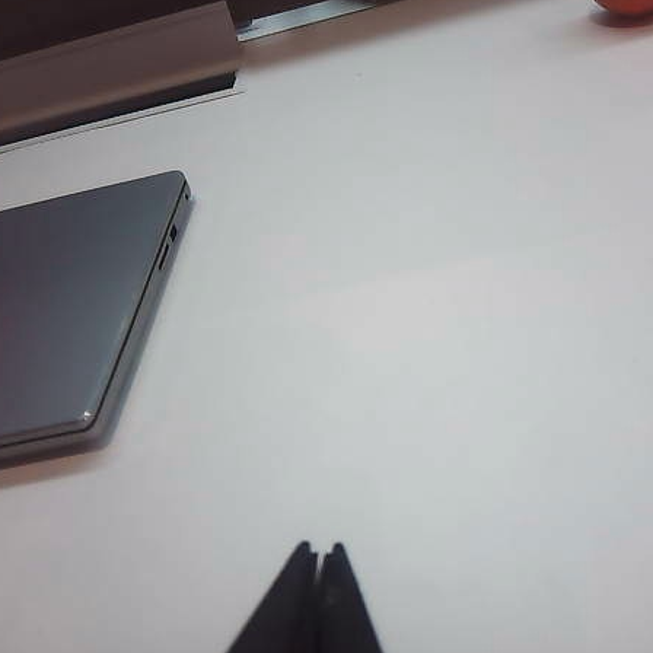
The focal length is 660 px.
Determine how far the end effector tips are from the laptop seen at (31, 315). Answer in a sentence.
Right now, the laptop seen at (31, 315) is 0.322 meters from the gripper tips.
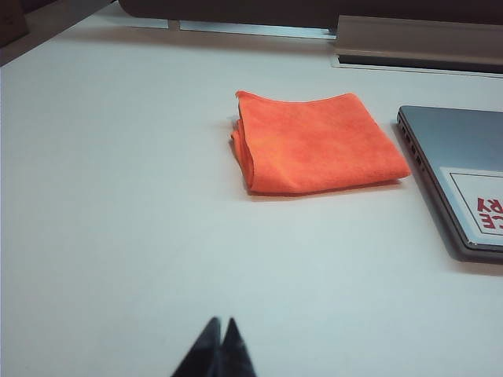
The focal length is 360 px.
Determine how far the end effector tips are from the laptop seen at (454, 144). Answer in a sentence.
Right now, the laptop seen at (454, 144) is 0.353 meters from the gripper tips.
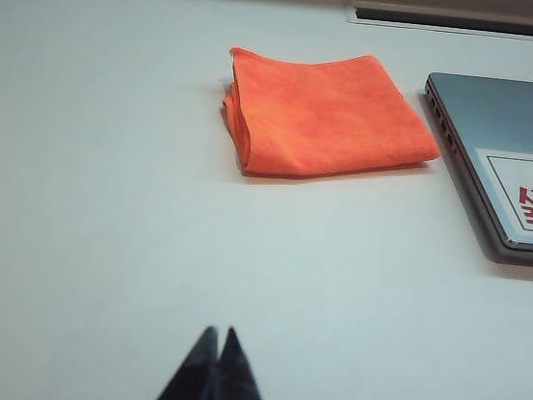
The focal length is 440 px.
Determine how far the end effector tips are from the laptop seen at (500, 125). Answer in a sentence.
Right now, the laptop seen at (500, 125) is 0.349 meters from the gripper tips.
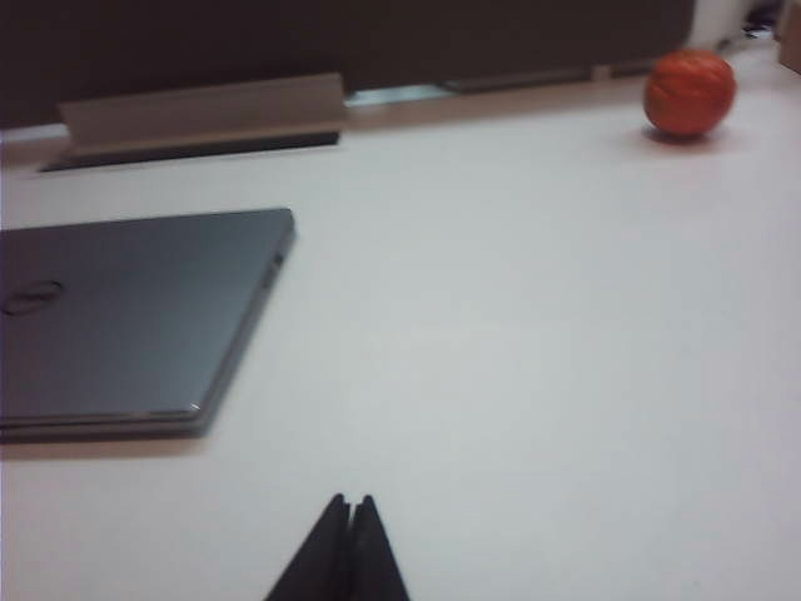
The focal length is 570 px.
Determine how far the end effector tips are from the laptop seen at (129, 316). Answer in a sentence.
Right now, the laptop seen at (129, 316) is 0.320 meters from the gripper tips.
